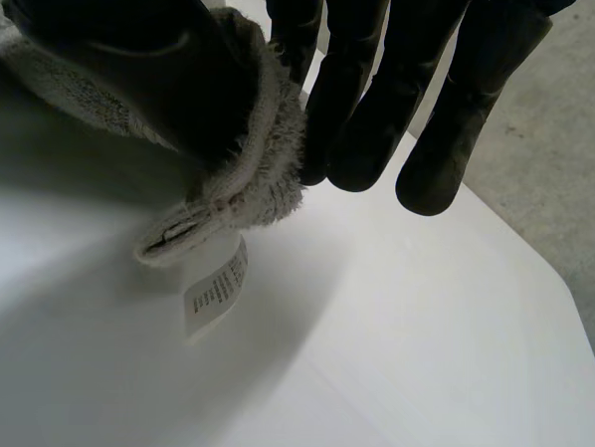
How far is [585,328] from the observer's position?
643mm

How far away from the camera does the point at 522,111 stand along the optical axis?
57.4 centimetres

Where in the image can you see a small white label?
[217,290]

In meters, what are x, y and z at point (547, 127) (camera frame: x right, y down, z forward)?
(0.371, -0.141, 0.568)

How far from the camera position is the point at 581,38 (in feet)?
1.691

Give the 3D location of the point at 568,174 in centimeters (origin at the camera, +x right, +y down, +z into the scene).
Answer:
(40.8, -7.3, 57.8)

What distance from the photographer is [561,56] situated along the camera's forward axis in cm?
53.1

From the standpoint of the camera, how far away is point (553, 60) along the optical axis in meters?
0.536

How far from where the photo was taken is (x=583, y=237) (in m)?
0.598

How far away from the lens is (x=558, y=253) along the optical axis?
622 millimetres

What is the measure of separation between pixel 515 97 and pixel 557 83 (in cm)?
5.4

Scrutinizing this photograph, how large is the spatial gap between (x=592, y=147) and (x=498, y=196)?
14.1 cm

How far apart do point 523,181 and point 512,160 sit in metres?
0.038

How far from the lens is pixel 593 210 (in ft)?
1.904

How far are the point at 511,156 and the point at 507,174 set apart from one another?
0.029 meters
